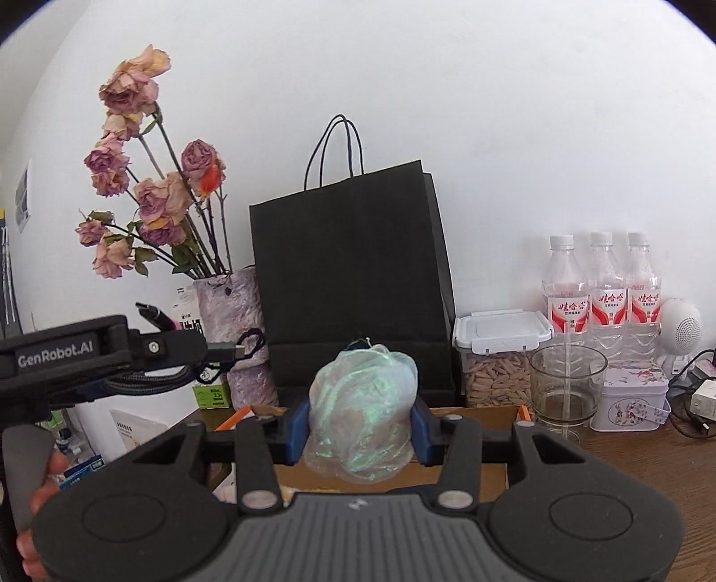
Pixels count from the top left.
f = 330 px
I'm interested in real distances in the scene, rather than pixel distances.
distance between the spot at column 428, row 88 and the spot at column 428, row 196: 0.205 metres.
lens-to-spot at column 326, row 104 distance: 0.438 metres.
the spot at column 189, row 137 vs the spot at column 263, row 81 farther: The spot at column 189, row 137.
the spot at column 428, row 196 depth from viewpoint: 0.339 metres.
measured distance the spot at column 526, row 381 to the spot at column 189, row 137: 0.722 metres.
camera depth of the spot at column 320, row 294: 0.414 metres.
the spot at column 428, row 88 z-depth: 0.384 metres.
